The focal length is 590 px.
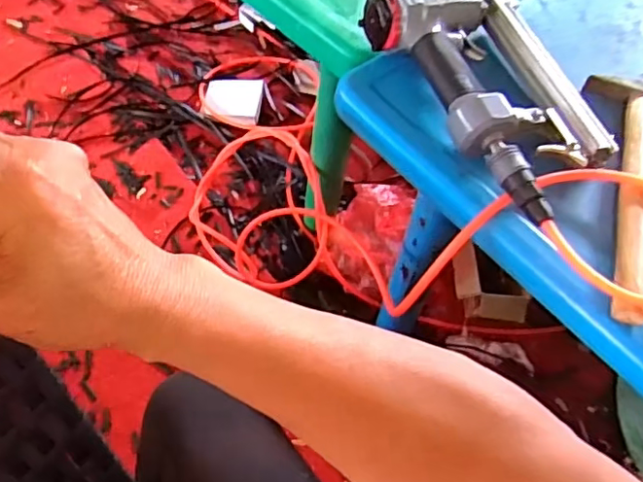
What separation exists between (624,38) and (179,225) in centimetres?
74.6

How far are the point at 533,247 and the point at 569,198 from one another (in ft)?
0.266

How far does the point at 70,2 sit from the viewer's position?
1481 mm

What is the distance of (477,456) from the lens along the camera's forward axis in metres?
0.240

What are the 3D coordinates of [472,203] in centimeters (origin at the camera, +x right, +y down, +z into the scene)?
(13.4, -3.3, 55.7)

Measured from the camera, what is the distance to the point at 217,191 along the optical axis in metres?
1.139

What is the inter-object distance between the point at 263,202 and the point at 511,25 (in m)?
0.615

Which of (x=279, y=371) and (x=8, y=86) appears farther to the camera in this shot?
(x=8, y=86)

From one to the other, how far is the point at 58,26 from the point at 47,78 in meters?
0.193

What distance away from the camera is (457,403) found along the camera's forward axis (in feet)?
0.795

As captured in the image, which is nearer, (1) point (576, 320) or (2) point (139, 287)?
(2) point (139, 287)

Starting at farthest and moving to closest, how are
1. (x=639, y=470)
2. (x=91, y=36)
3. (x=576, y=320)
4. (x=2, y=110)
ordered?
(x=91, y=36) → (x=2, y=110) → (x=639, y=470) → (x=576, y=320)

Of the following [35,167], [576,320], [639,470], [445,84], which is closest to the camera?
[35,167]

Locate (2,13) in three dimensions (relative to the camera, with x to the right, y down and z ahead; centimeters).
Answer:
(-78.3, -55.6, 141.4)

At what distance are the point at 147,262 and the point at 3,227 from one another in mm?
53

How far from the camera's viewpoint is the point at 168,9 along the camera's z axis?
59.54 inches

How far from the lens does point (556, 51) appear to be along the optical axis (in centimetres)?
68.5

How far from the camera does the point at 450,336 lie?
41.51 inches

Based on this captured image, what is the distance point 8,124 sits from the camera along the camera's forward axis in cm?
122.3

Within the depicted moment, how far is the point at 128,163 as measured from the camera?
1.177m

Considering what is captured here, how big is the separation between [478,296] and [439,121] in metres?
0.498

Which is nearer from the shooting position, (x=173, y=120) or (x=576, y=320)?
(x=576, y=320)

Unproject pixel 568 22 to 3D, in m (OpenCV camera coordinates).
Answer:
(0.274, -0.244, 0.714)
